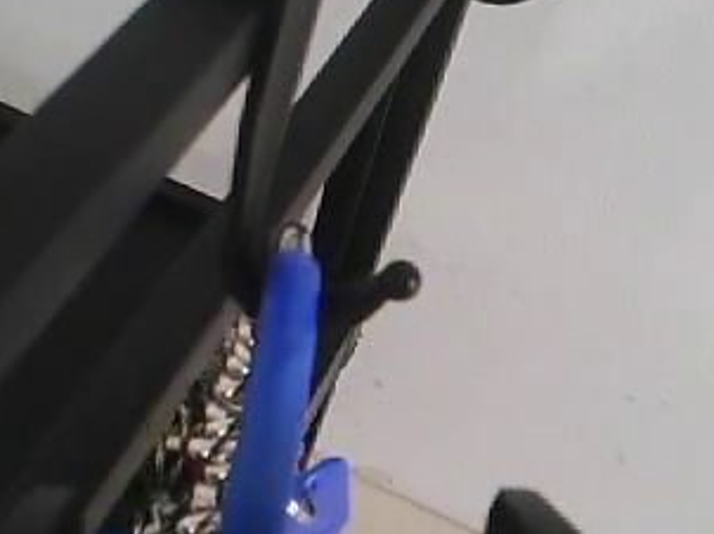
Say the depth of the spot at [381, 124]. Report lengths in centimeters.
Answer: 30.5 centimeters from the camera.
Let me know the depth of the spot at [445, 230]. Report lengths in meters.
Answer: Approximately 0.415 meters.
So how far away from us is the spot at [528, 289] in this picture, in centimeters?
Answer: 42.0 centimeters.
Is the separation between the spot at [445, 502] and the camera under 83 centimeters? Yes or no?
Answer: Yes
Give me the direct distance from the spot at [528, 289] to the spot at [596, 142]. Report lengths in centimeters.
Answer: roughly 7.0 centimeters
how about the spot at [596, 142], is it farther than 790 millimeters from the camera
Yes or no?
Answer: No
